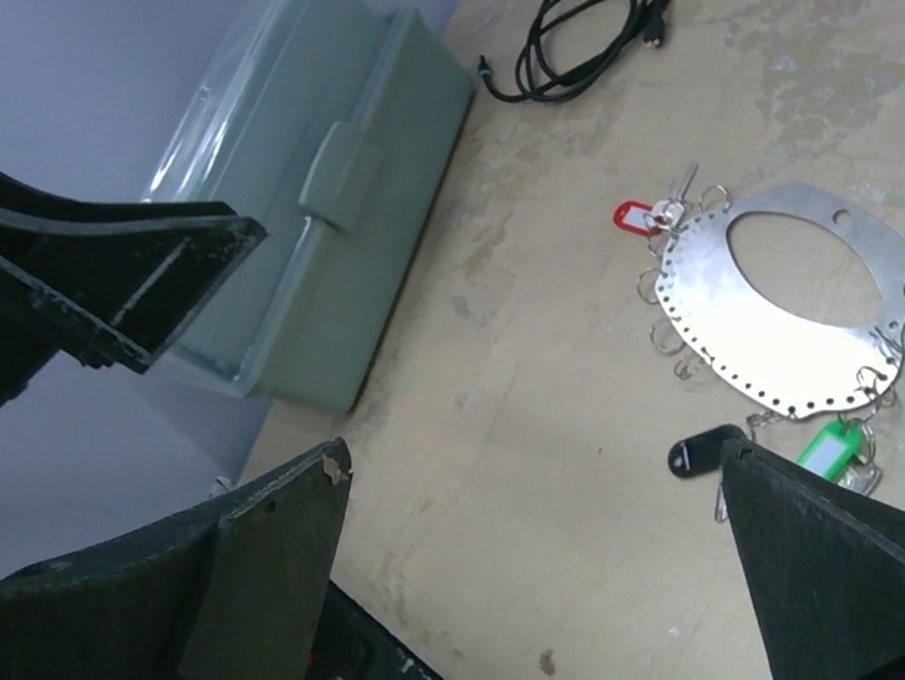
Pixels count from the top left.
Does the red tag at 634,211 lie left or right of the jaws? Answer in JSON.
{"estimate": "right"}
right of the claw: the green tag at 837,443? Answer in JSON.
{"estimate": true}
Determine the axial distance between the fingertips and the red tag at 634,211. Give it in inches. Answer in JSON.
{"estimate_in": 12.1}
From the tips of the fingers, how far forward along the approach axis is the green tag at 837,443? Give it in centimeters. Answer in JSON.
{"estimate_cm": 9.1}
